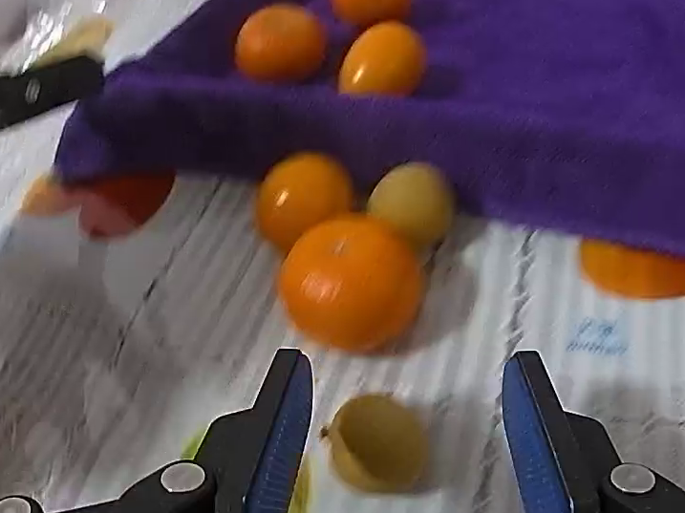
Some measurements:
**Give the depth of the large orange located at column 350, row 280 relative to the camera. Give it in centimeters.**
approximately 15.2 centimeters

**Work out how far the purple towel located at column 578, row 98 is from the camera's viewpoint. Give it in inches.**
approximately 9.0 inches

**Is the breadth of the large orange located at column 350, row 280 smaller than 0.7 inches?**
no

